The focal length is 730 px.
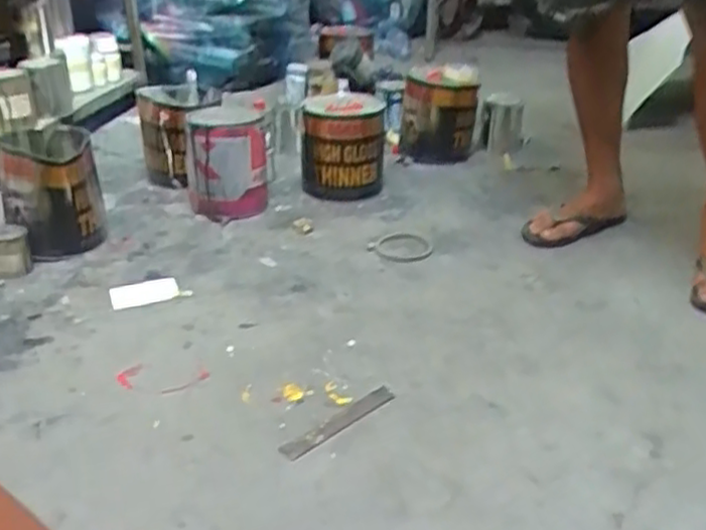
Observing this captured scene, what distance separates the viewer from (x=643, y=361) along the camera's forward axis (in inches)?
40.30

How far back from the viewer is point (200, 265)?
1.330 meters

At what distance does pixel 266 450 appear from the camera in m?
0.887

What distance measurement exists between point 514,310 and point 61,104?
66.18 inches

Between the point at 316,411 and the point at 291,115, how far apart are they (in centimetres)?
89.3

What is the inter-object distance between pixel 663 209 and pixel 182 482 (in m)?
1.108

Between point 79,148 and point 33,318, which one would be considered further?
point 79,148

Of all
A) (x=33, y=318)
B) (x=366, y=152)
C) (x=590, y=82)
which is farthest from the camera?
(x=366, y=152)

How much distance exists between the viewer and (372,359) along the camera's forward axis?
1020 mm

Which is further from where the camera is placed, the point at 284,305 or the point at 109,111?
the point at 109,111

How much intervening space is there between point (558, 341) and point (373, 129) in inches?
26.36

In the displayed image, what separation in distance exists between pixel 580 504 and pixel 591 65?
0.807m

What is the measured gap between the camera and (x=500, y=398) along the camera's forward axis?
3.056ft

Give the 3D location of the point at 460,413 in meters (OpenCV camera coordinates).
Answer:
(0.135, 0.186, 0.917)

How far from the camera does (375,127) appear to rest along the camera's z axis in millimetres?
1541

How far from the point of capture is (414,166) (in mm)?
1715

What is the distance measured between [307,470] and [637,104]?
1.450 metres

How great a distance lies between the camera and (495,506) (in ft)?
2.614

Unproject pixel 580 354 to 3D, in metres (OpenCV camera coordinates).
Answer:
(0.317, 0.124, 1.021)

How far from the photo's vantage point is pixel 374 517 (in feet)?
2.599

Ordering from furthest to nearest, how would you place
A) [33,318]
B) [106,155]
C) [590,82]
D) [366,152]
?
[106,155]
[366,152]
[590,82]
[33,318]

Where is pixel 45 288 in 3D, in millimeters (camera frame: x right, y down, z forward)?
(-531, 41, 1265)
